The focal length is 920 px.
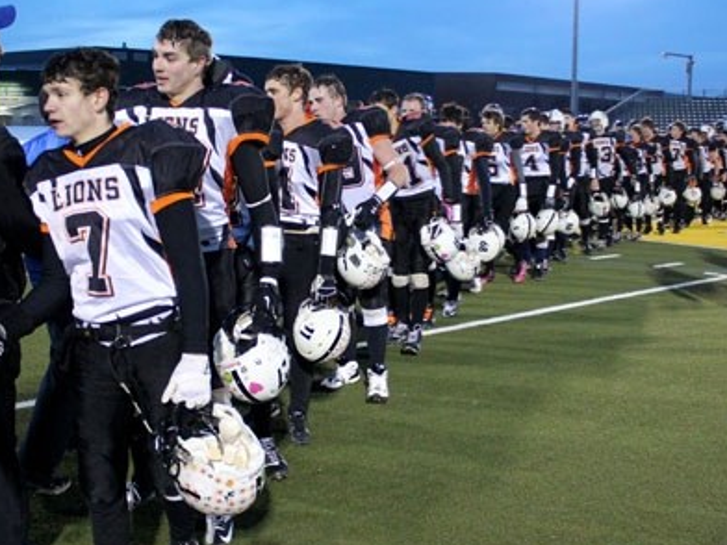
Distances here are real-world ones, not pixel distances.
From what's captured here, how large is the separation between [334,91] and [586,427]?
9.15 ft

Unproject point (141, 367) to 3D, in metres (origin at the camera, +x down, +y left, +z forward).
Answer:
(0.34, 0.78, 3.26)

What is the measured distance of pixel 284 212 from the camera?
211 inches

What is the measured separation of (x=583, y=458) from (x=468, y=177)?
20.9ft

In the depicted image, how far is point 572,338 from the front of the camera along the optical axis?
8.42 meters

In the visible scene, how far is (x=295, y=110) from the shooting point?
5.47 meters

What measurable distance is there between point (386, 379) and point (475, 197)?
5055mm

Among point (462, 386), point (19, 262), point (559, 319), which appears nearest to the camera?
point (19, 262)

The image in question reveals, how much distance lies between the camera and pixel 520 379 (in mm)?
6927

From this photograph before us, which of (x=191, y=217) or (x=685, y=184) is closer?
(x=191, y=217)

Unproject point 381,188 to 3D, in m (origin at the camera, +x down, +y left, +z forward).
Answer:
(-0.63, -0.13, 6.90)

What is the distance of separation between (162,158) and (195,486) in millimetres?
1125

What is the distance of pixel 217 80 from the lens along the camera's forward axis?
14.5ft

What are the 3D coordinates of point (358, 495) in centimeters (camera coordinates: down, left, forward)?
(113, 2, 469)

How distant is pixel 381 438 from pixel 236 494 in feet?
8.12

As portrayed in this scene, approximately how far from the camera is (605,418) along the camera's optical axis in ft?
19.5

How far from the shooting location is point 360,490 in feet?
15.6

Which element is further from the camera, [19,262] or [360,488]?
[360,488]

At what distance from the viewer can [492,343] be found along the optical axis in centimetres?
819

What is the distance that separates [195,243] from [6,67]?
3984cm

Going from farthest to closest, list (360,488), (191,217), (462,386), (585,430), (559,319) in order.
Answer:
(559,319), (462,386), (585,430), (360,488), (191,217)

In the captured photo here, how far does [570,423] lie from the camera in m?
5.83
